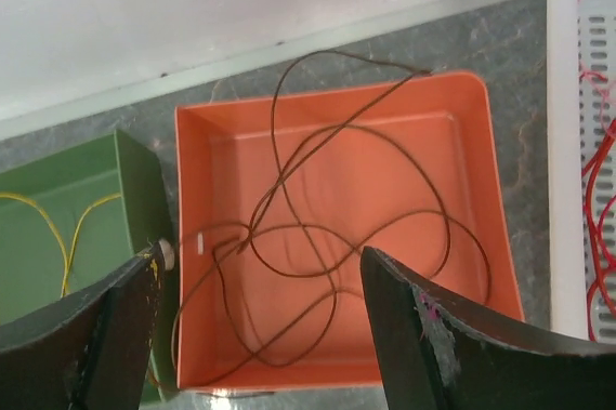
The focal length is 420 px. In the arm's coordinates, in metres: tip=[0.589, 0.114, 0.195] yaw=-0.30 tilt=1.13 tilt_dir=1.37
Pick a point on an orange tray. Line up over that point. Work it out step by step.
Orange tray: at (357, 184)
Where the gripper would land: (310, 283)
Gap right in the picture ≈ 0.038 m
Gap up in the picture ≈ 0.071 m
Picture right, in the arm's axes = (cos(yaw), sin(yaw)) = (cos(-0.30), sin(-0.30)) = (0.955, -0.296)
Picture up, in the arm's axes = (-sin(yaw), cos(yaw)) = (0.296, 0.955)
Move = gap right × picture right + gap up × picture up = 0.038 × (0.955, -0.296) + 0.071 × (0.296, 0.955) = (0.057, 0.057) m
New position = tip + move = (0.589, 0.114) + (0.057, 0.057) = (0.646, 0.171) m
Distance to move = √(0.057² + 0.057²) = 0.081 m
Lined up before moving (within 0.02 m)? 0.081 ≥ 0.02, so no
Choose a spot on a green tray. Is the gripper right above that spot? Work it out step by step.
Green tray: at (11, 236)
Where the gripper would land: (310, 283)
Gap right in the picture ≈ -0.257 m
Gap up in the picture ≈ 0.043 m
Picture right, in the arm's axes = (cos(yaw), sin(yaw)) = (cos(-0.30), sin(-0.30)) = (0.955, -0.296)
Picture up, in the arm's axes = (-sin(yaw), cos(yaw)) = (0.296, 0.955)
Move = gap right × picture right + gap up × picture up = -0.257 × (0.955, -0.296) + 0.043 × (0.296, 0.955) = (-0.233, 0.117) m
New position = tip + move = (0.589, 0.114) + (-0.233, 0.117) = (0.356, 0.231) m
Distance to move = √((-0.233)² + 0.117²) = 0.261 m
Lined up (within 0.02 m)? 0.261 ≥ 0.02, so no
